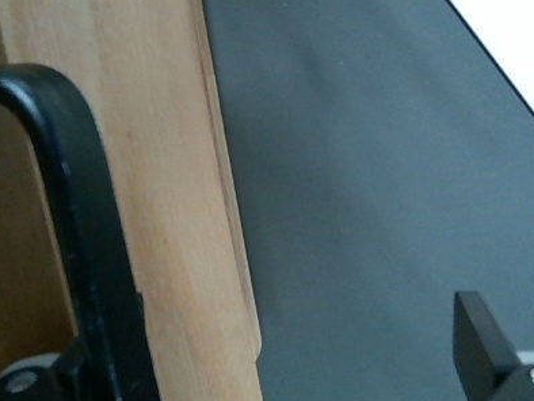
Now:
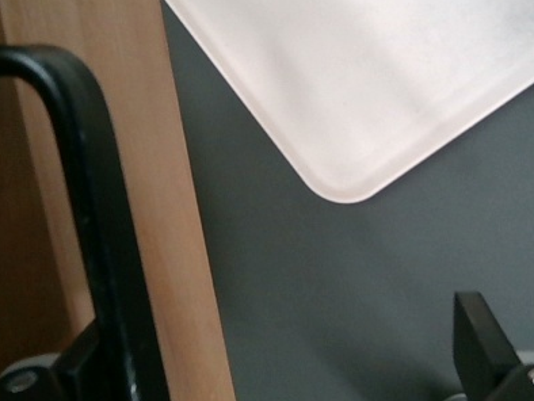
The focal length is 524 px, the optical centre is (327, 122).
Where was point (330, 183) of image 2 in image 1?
out of view
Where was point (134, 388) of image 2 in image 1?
on the gripper
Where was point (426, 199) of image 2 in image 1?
out of view
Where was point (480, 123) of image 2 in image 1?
out of view
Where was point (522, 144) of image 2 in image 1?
out of view
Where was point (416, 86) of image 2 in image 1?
out of view
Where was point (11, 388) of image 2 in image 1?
on the gripper
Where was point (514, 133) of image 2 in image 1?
out of view
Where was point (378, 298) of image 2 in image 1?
out of view
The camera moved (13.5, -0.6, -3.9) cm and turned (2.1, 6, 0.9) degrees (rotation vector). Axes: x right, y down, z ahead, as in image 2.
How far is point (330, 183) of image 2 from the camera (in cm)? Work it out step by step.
Match in image 1: out of view, so can't triangulate
Estimated depth ≈ 38.2 cm
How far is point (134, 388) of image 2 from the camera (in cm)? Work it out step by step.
Match in image 1: it moves with the camera, so can't triangulate
Estimated depth ≈ 11.4 cm
